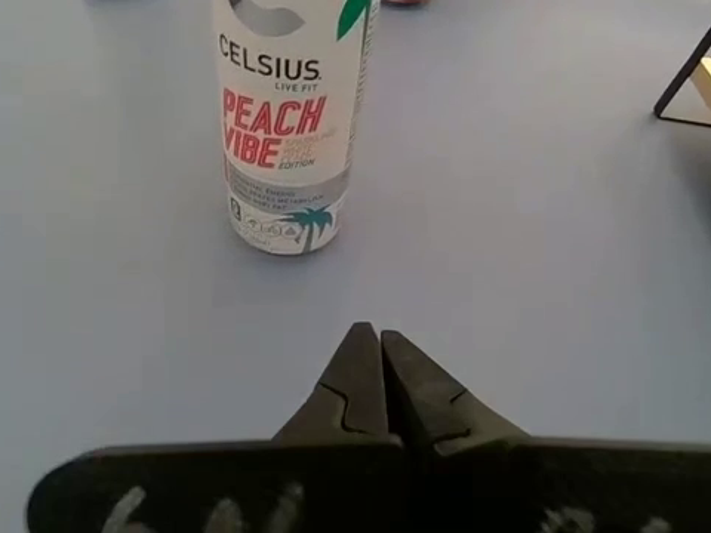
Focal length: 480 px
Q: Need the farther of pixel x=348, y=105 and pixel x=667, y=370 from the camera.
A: pixel x=667, y=370
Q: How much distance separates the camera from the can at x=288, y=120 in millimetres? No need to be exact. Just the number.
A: 168
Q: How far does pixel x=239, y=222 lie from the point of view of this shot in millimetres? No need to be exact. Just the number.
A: 223
